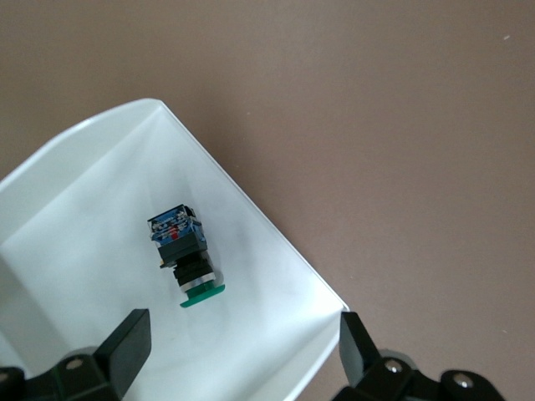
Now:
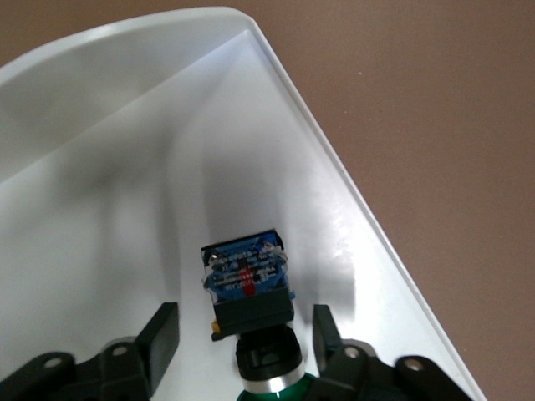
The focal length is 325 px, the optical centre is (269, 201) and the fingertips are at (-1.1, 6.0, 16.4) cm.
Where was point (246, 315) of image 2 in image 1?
[175, 249]
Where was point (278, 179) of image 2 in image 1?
[188, 181]
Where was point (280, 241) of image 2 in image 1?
[188, 209]
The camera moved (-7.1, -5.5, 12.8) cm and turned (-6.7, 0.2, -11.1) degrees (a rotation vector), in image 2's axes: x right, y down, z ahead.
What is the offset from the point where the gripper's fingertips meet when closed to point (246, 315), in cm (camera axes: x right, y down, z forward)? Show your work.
In image 1: (175, 249)
Lens distortion: small
Without the rotation = (175, 249) rotated by (6.7, -0.2, 11.1) degrees = (171, 192)
Parallax in y = 192 - 315 = -123 px
Pixels from centre = 192 - 201 = -9 px
Depth = (focal length * move down - pixels from centre * move ahead) / parallax = (325 * (-5.5) - (-9) * 12.8) / (-123) = (-1787.5 - (-115.2)) / (-123) = -1672.3 / (-123) = 13.6 cm
Right of the camera = (x - centre x) * depth / focal length = (246 - 269) * 13.6 / 325 = -1.0 cm
Down from the camera = (y - centre y) * depth / focal length = (315 - 201) * 13.6 / 325 = 4.8 cm
Offset = (right, down, depth) - fingertips = (-1.0, 4.8, 13.6) - (-1.1, 6.0, 16.4) = (0.1, -1.2, -2.8) cm
Would closing now pinch that exact spot? maybe
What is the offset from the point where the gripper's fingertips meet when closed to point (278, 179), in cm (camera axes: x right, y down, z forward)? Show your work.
In image 1: (188, 181)
Lens distortion: small
Without the rotation = (188, 181) rotated by (6.7, -0.2, 11.1) degrees = (195, 127)
Parallax in x = 195 - 278 = -83 px
Pixels from centre = 195 - 269 = -74 px
Depth = (focal length * move right - pixels from centre * move ahead) / parallax = (325 * (-7.1) - (-74) * 12.8) / (-83) = (-2307.5 - (-947.2)) / (-83) = -1360.3 / (-83) = 16.4 cm
Right of the camera = (x - centre x) * depth / focal length = (278 - 269) * 16.4 / 325 = 0.5 cm
Down from the camera = (y - centre y) * depth / focal length = (179 - 201) * 16.4 / 325 = -1.1 cm
Offset = (right, down, depth) - fingertips = (0.5, -1.1, 16.4) - (-1.1, 6.0, 16.4) = (1.6, -7.1, 0.0) cm
Would closing now pinch that exact spot? no
